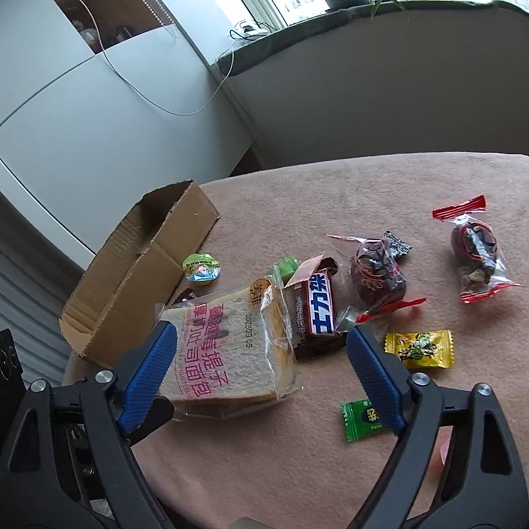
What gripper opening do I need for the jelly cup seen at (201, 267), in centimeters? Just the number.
4.0

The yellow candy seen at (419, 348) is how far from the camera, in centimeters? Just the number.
12.4

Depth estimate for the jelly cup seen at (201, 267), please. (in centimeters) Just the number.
26.2

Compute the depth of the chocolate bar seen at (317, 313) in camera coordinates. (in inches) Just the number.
6.5

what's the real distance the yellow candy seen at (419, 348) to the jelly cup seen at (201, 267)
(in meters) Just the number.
0.215

